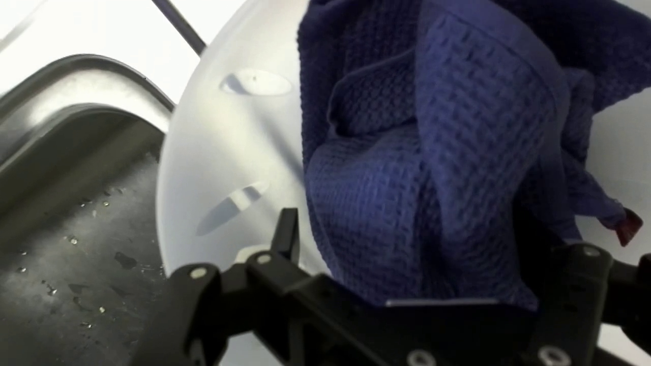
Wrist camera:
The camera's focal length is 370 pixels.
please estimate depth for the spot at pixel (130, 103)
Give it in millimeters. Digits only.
196
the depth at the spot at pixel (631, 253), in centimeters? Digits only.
20.8
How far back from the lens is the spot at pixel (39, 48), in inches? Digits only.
7.2
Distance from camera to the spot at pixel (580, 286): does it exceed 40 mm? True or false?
true
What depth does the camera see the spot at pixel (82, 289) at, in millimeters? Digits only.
414
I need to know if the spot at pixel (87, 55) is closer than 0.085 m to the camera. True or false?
false
